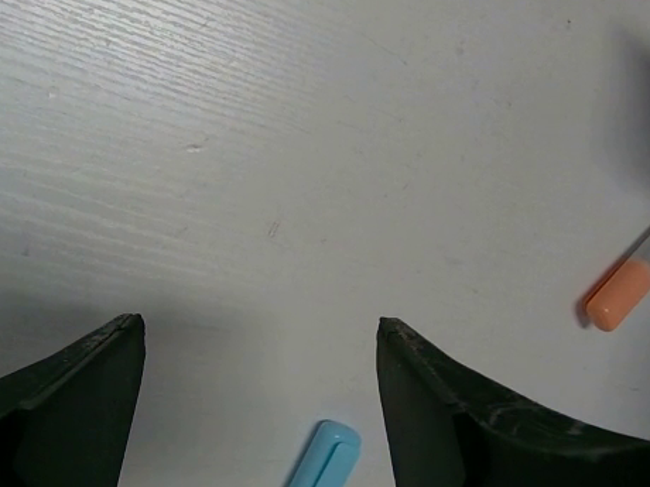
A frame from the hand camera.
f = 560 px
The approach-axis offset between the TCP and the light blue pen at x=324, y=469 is 1 centimetre.
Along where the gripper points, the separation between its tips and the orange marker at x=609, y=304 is 11 centimetres.
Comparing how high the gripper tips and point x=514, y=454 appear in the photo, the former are higher.
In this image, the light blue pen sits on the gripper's right.
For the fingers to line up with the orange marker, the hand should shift 20 centimetres right.
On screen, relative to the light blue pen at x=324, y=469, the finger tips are higher.
